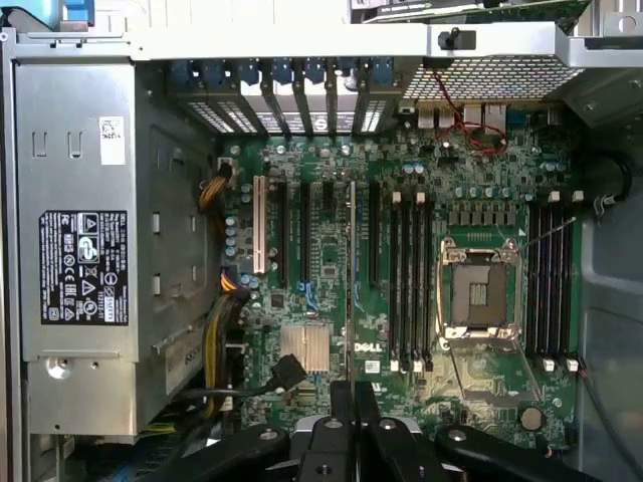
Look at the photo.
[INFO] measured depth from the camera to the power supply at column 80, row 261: 21.7 cm
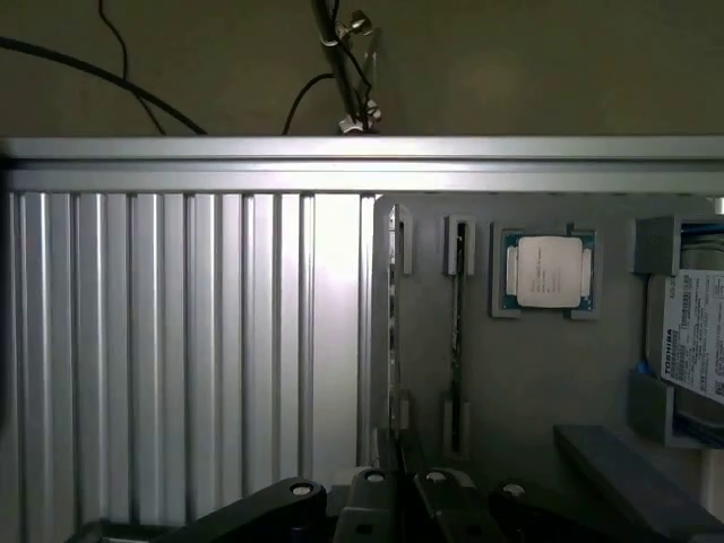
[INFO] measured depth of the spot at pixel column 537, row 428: 28.1 cm
